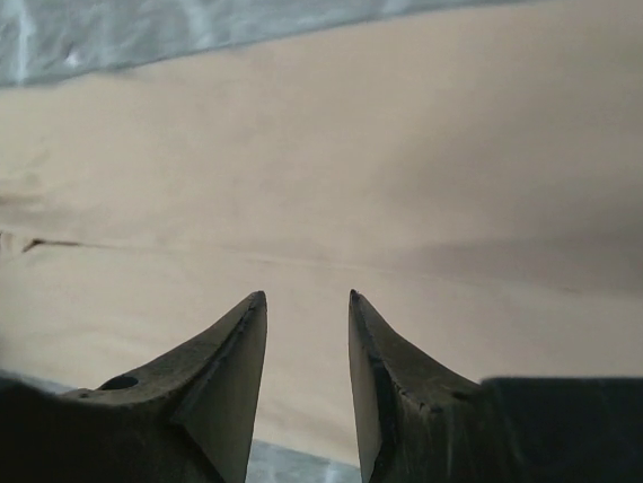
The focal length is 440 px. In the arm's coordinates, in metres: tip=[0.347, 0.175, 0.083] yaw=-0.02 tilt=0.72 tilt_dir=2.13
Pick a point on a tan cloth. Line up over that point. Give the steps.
Tan cloth: pixel (461, 166)
Spot straight below the gripper: (377, 249)
Error right in the picture ≈ 0.035 m
Error up in the picture ≈ 0.041 m
Picture right, in the arm's axes = (cos(yaw), sin(yaw)) = (cos(-0.02), sin(-0.02)) = (1.000, -0.020)
Picture up, in the arm's axes = (-sin(yaw), cos(yaw)) = (0.020, 1.000)
Move = error right × picture right + error up × picture up = 0.035 × (1.000, -0.020) + 0.041 × (0.020, 1.000) = (0.036, 0.040) m
Target = tip + move = (0.347, 0.175) + (0.036, 0.040) = (0.383, 0.215) m
Distance to move = √(0.036² + 0.040²) = 0.054 m
Lined up before the move (within 0.02 m)? 0.054 ≥ 0.02, so no
